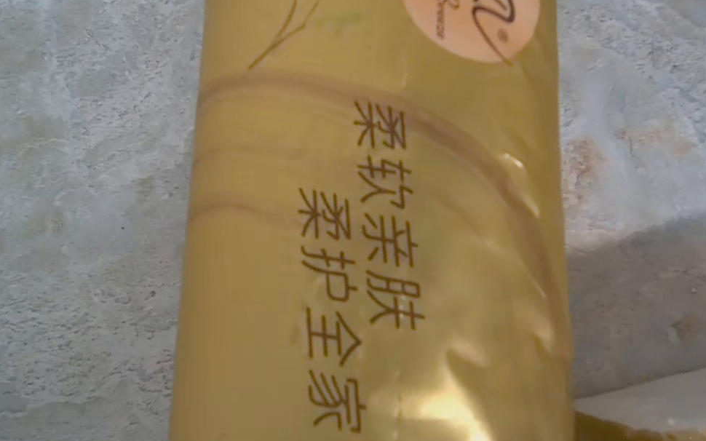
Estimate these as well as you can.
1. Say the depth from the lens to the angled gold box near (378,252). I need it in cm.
9.1 cm
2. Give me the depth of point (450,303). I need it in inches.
3.5 in
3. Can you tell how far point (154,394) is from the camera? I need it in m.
0.160 m
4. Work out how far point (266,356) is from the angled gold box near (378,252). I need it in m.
0.027 m
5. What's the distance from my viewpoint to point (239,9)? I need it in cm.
10.8 cm
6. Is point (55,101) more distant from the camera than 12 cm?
Yes
